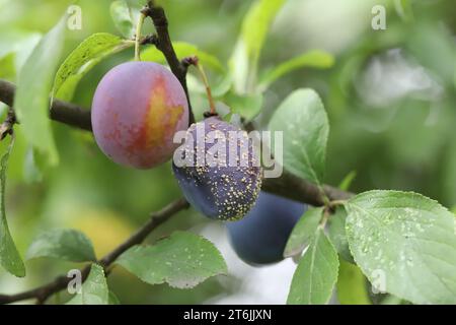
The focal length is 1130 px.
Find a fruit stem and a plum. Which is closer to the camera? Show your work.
Fruit stem: pixel (207, 86), depth ≈ 47.1 cm
Plum: pixel (139, 114), depth ≈ 42.3 cm
Comparison: 42.3 < 47.1
Closer: plum
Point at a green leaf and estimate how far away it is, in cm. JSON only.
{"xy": [40, 91], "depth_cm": 36.7}
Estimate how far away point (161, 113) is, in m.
0.423
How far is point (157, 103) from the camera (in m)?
0.423
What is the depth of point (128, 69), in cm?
42.9
